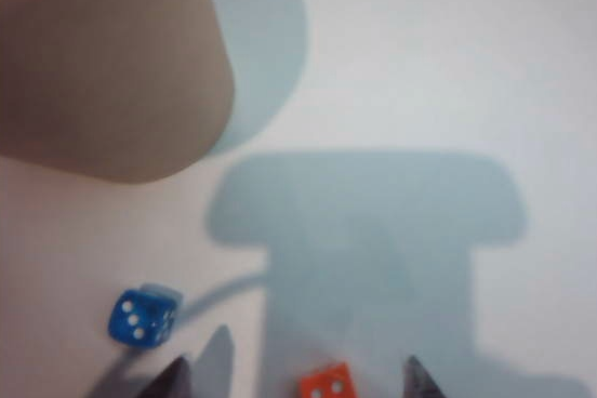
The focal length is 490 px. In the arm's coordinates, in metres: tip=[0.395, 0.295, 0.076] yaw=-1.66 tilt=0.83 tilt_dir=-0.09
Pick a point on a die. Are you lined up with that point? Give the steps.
Die: pixel (329, 396)
Where the gripper would land if lowered vertically: (308, 344)
Error right in the picture ≈ 0.006 m
Error up in the picture ≈ -0.011 m
Picture right, in the arm's axes = (cos(yaw), sin(yaw)) = (cos(-1.66), sin(-1.66)) = (-0.089, -0.996)
Picture up, in the arm's axes = (-sin(yaw), cos(yaw)) = (0.996, -0.089)
Move = error right * picture right + error up * picture up = 0.006 * (-0.089, -0.996) + (-0.011) * (0.996, -0.089) = (-0.011, -0.005) m
Target = tip + move = (0.395, 0.295) + (-0.011, -0.005) = (0.384, 0.290) m
Length of the move = sqrt((-0.011)^2 + (-0.005)^2) = 0.012 m
Lined up (within 0.02 m)? 0.012 < 0.02, so yes
